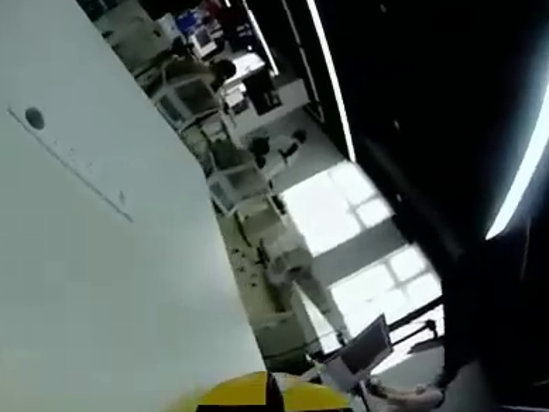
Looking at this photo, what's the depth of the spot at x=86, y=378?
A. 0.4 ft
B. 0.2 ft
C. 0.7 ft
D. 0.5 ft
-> C.
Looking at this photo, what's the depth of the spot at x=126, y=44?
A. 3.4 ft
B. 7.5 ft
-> B.
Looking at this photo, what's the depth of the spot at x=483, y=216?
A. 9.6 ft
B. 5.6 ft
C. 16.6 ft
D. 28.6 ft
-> A.
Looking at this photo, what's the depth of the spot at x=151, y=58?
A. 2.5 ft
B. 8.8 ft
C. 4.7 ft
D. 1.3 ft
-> B.
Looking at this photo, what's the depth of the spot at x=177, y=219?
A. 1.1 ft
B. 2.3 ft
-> B.
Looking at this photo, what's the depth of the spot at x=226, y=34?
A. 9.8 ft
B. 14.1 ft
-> A.
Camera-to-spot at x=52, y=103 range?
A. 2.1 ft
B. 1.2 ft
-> B.
